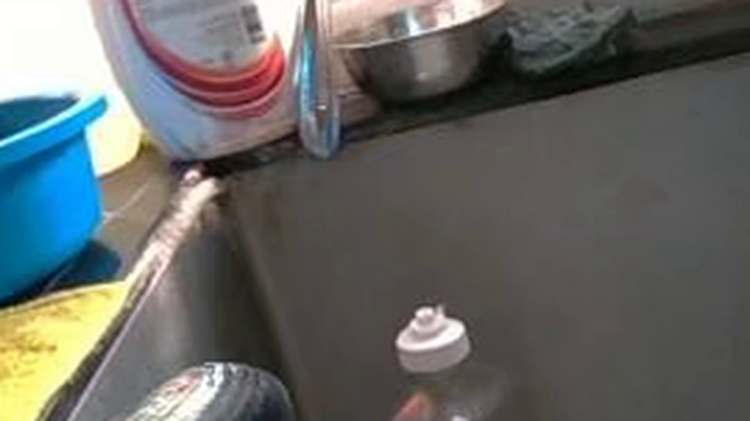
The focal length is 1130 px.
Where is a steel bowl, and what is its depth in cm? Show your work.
Location: (419, 54)
Opposite edges: (350, 71), (504, 32)
Size in pixels = sqrt((504 - 350)^2 + (71 - 32)^2) = 159 px
Physical size: about 7.3 cm
Distance from the camera = focal length * physical size / size in pixels = 1130 * 7.3 / 159 = 51.9 cm
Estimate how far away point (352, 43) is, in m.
0.540
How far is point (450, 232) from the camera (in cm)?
53.8
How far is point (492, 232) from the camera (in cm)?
53.8
